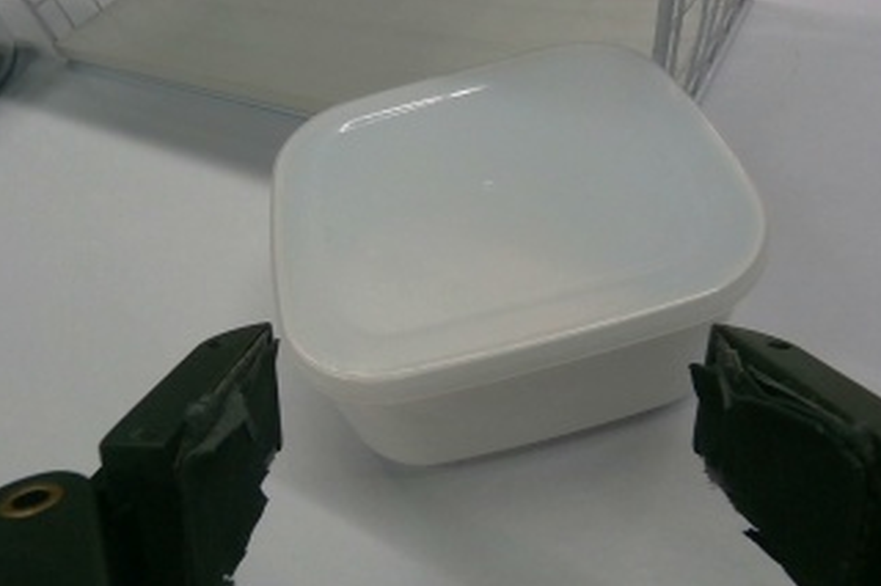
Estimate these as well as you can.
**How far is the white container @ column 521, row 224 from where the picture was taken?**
Depth: 154mm.

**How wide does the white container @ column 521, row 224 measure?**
Something like 121mm.

